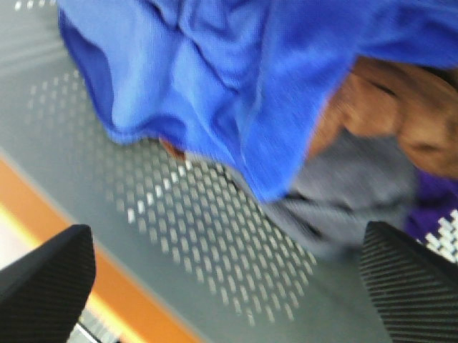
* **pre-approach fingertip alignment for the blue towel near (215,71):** Left: 0.01 m; up: 0.04 m.
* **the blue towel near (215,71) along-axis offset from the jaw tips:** 0.14 m.
